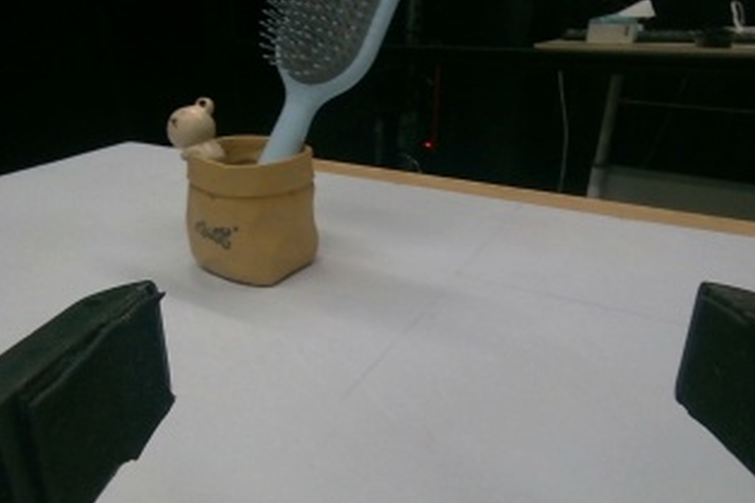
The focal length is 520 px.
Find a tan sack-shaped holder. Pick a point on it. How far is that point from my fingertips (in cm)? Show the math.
Where the fingertips would meet: at (419, 315), depth ≈ 11.2 cm
Tan sack-shaped holder: at (252, 233), depth ≈ 30.6 cm
Ahead = object depth − fingertip depth = 30.6 − 11.2 = 19.4 cm
Right of the fingertips ≈ -8.2 cm
Down from the fingertips ≈ -3.6 cm
Distance = √(ahead² + right² + down²) = √(19.4² + (-8.2)² + (-3.6)²) = 21.4 cm
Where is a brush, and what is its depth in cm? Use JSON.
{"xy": [324, 32], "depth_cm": 30.6}
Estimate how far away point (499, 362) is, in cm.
25.3
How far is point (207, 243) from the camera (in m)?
0.323
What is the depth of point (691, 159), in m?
1.615
